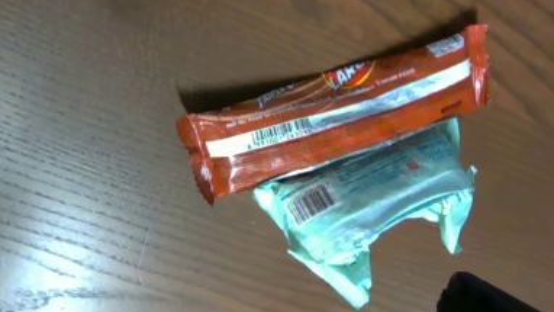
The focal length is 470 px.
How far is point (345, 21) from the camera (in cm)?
25.1
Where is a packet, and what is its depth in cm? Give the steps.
Location: (335, 205)
Edges: (290, 252), (473, 189)
Span in pixels = sqrt((473 - 290)^2 + (252 - 189)^2) = 194 px
True span: about 10.1 cm
Depth = focal length * true span / span in pixels = 470 * 10.1 / 194 = 24.5 cm
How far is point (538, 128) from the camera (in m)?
0.302
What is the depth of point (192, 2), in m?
0.230
